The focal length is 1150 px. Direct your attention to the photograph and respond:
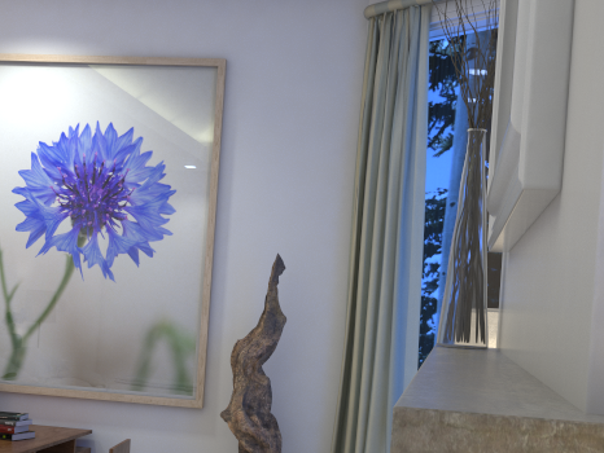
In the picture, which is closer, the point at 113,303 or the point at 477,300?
the point at 477,300

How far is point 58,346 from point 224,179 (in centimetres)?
101

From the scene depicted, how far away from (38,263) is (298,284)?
1134 mm

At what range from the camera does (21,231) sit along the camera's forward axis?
491cm

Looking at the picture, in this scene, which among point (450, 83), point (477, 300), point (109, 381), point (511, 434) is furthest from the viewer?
point (109, 381)

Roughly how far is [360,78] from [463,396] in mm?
4146

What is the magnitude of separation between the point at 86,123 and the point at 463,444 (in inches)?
176

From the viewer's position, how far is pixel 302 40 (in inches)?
190

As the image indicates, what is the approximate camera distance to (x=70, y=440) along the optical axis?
4.57 meters

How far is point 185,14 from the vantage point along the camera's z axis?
4.90 m

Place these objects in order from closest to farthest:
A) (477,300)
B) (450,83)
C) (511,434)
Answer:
(511,434)
(477,300)
(450,83)

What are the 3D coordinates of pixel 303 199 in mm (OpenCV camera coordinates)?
(6, -108, 4769)

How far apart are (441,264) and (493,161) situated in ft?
9.20

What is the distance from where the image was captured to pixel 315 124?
15.7 ft

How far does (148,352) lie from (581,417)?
169 inches

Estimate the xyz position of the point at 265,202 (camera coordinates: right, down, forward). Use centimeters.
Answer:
(-15, -10, 479)

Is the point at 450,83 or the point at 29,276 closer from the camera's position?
the point at 450,83

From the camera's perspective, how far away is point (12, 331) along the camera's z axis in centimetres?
488

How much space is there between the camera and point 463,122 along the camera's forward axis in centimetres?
443

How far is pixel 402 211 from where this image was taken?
174 inches

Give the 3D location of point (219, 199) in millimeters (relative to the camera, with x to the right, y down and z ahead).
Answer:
(-346, -110, 4814)

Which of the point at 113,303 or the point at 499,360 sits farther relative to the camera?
the point at 113,303

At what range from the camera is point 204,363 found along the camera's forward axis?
474cm
